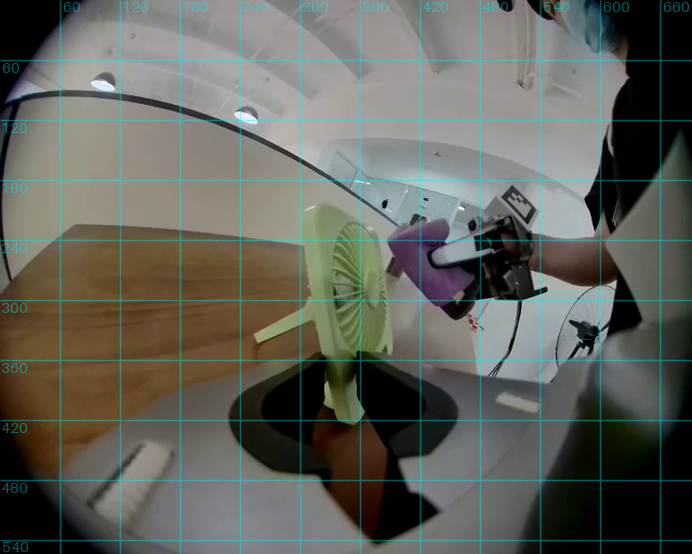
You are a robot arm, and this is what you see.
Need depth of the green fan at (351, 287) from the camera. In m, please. Its depth is about 0.114 m.
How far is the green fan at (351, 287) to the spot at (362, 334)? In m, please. About 0.036 m, straight-line.
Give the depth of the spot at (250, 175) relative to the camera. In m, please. About 0.341 m from the camera.
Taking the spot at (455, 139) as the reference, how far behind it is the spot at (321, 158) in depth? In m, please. Roughly 1.621 m.
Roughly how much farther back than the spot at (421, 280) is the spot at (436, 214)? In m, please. 3.086 m.
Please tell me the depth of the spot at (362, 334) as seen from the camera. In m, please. The depth is 0.115 m.
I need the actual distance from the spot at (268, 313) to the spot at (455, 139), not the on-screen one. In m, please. 2.503 m
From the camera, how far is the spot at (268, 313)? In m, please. 0.193 m or so.
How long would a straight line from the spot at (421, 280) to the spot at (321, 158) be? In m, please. About 3.784 m apart.
